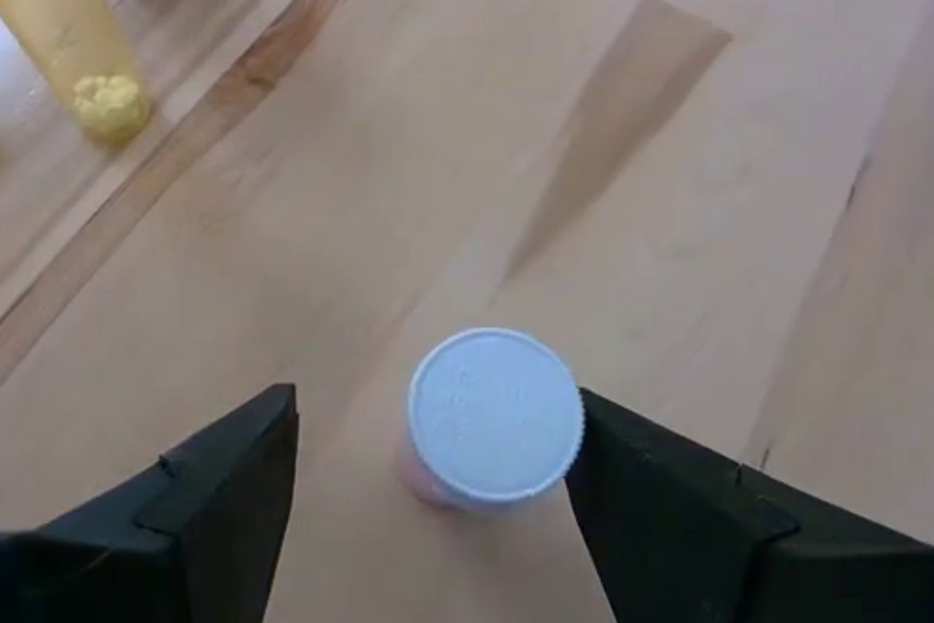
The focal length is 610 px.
From the camera's view, is it untrue that the white cap at (496, 409) is not to the right of the bottle at (48, 0)?
[A] yes [B] no

[A] yes

In an image editor, if I drag the gripper horizontally until it overlaps the bottle at (48, 0), which direction, right or left, do I drag?
[A] left [B] right

[A] left

With two side-by-side cameras at this spot, which would have the smaller pixel offset between views: the white cap at (496, 409) or the bottle at (48, 0)?
[A] the white cap [B] the bottle

[B] the bottle

